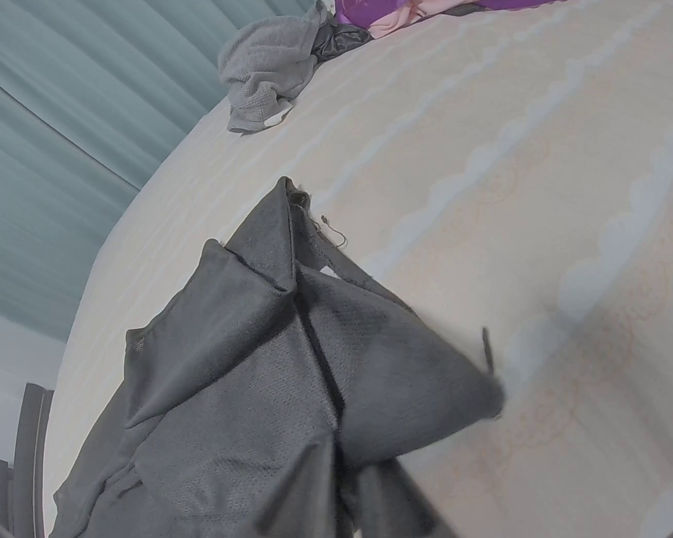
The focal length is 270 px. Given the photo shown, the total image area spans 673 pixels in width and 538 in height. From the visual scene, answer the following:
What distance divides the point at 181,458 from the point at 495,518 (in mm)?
148

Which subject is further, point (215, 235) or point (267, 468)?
point (215, 235)

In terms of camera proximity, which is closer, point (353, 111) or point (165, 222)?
point (353, 111)

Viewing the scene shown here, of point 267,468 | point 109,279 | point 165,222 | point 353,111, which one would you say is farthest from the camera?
point 109,279

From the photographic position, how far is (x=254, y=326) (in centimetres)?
12.0

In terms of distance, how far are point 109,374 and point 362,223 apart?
14.73 inches

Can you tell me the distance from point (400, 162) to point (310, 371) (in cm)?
13.1

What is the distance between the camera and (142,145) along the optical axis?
1.132 metres

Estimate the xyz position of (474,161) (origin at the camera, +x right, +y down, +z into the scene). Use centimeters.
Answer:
(7.3, -5.9, 12.9)

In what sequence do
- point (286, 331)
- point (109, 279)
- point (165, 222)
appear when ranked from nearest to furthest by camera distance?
point (286, 331) < point (165, 222) < point (109, 279)

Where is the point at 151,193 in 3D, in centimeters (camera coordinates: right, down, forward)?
(-55.8, -24.1, 70.2)

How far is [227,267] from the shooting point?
15.5 cm

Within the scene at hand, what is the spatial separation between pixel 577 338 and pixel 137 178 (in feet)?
5.628

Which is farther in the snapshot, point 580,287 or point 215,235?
point 215,235

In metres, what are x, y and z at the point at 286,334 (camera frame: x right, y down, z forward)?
(-0.023, 0.030, 0.120)

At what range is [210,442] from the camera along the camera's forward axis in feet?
0.356

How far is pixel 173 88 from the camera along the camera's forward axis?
1026mm

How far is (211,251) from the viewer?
18.2 cm

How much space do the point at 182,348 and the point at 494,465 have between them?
6.65 inches

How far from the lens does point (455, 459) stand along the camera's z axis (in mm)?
69

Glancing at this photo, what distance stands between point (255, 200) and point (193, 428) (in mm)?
190

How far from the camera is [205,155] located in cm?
48.1

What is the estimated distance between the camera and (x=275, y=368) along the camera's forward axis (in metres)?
0.114
